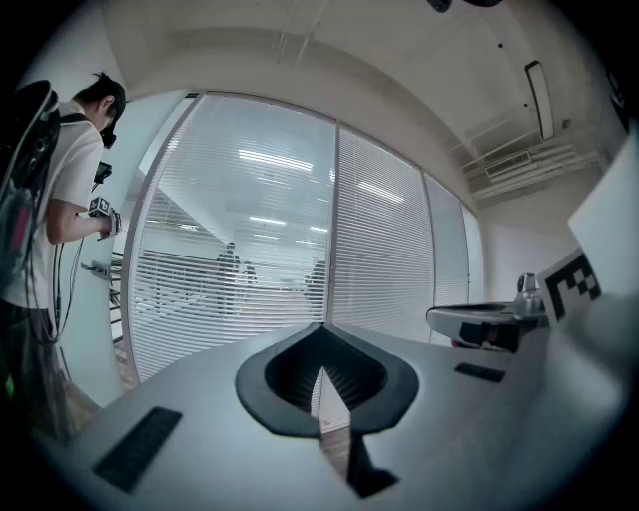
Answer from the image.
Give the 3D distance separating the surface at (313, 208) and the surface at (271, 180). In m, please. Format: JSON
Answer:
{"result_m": 0.261}
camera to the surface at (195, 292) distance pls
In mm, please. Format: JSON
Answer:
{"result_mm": 534}
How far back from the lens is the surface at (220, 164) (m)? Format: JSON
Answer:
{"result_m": 0.605}
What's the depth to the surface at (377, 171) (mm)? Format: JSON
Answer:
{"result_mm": 988}
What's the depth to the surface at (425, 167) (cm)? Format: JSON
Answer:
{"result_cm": 121.5}
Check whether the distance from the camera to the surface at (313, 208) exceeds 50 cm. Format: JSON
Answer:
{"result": true}
